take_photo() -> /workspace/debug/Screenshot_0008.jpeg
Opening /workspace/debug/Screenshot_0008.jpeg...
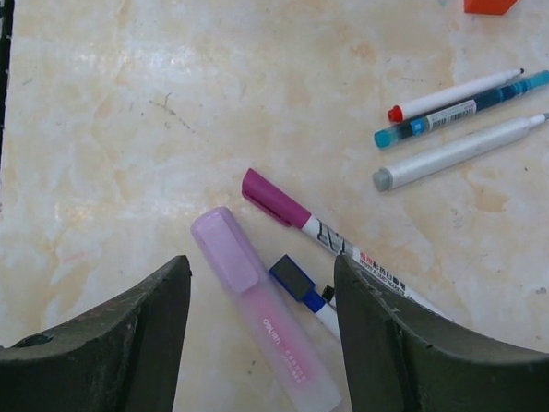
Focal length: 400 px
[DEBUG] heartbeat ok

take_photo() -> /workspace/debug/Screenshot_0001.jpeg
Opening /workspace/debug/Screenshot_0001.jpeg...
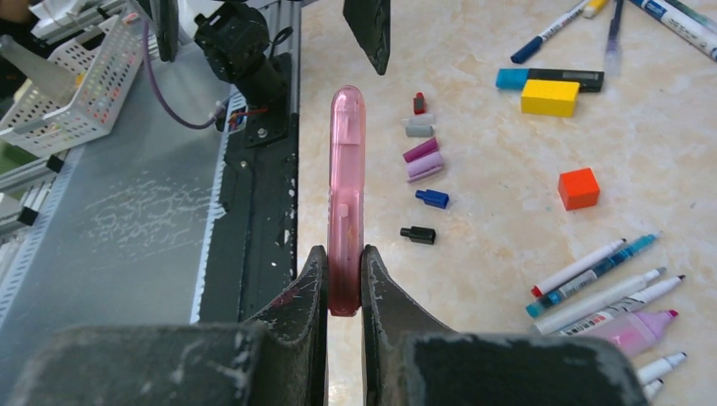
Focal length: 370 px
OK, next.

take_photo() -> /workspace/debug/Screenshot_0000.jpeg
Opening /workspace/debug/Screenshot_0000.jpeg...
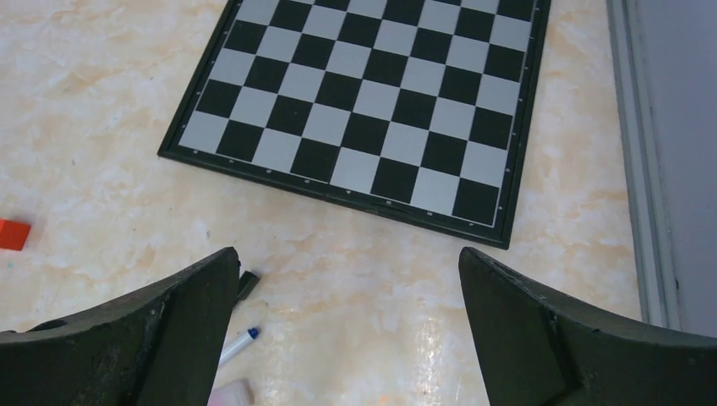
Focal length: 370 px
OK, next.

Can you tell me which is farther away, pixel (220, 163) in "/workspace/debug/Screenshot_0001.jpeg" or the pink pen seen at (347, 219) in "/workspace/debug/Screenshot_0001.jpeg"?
pixel (220, 163) in "/workspace/debug/Screenshot_0001.jpeg"

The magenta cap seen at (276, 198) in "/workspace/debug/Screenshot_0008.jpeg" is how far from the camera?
21.5cm

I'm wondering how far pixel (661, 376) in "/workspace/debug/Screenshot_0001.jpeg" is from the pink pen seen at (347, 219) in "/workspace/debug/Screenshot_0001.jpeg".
26.3cm

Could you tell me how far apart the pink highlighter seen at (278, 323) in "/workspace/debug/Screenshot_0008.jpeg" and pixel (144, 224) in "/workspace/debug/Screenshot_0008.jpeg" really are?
9.0cm

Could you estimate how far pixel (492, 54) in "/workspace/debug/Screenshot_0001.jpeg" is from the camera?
46.1cm

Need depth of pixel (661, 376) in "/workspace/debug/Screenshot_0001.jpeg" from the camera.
24.4cm

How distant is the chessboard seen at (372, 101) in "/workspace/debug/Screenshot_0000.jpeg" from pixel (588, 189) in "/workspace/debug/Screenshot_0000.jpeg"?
21.4cm

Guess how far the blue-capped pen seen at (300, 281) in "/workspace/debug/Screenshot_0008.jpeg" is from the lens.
20.5cm

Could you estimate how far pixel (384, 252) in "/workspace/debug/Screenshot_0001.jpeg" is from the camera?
37.3cm

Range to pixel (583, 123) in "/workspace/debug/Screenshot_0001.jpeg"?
36.6cm

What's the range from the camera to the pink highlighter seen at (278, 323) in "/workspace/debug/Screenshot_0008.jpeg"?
20.0cm

